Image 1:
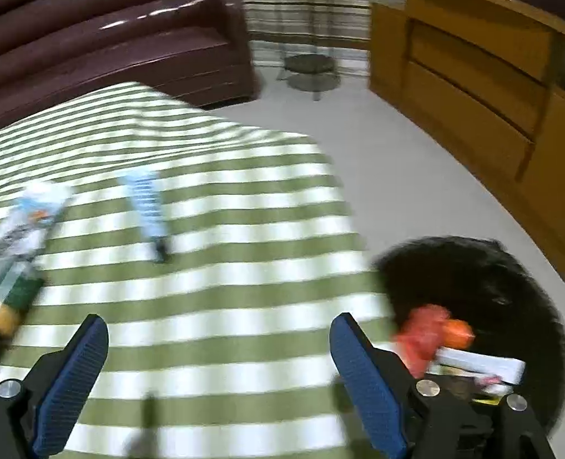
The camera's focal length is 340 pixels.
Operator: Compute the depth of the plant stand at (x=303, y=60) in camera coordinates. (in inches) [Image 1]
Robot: ~64.2 in.
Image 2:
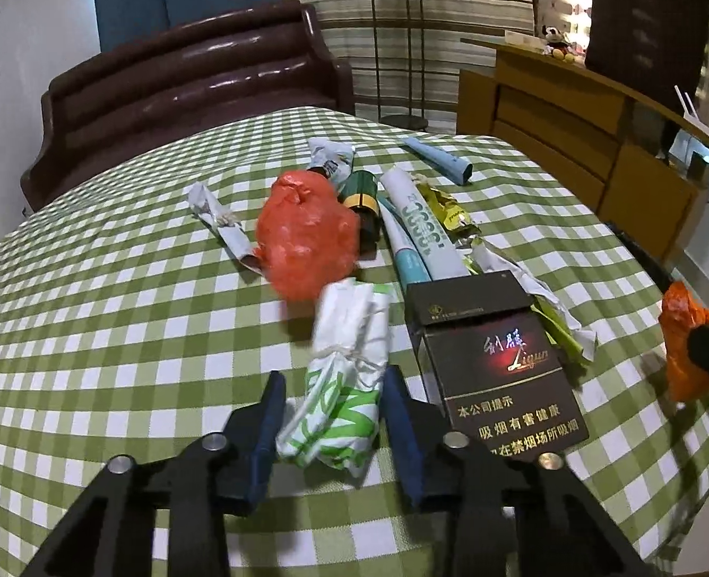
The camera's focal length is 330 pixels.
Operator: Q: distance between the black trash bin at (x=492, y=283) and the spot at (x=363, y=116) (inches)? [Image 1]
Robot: ~52.5 in.
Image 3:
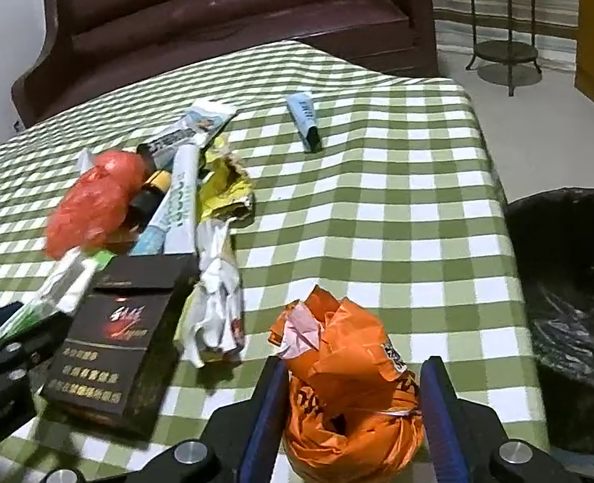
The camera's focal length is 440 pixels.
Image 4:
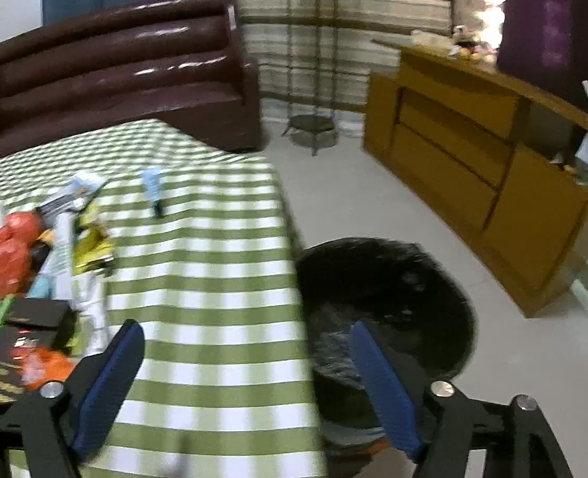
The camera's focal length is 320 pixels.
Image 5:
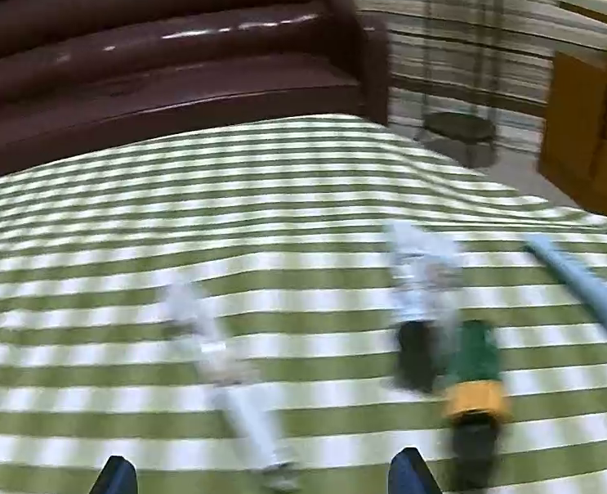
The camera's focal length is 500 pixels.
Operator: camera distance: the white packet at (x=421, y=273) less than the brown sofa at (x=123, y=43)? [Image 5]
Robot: Yes.
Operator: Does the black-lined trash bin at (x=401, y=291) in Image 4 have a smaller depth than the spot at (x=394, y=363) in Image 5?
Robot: No.
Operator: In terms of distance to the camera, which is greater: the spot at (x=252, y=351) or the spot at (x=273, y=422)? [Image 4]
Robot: The spot at (x=252, y=351).
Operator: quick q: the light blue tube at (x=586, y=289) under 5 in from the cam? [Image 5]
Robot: No.
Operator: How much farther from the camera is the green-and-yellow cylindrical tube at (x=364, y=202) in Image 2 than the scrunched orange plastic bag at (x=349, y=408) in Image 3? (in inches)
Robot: 3.3 in.
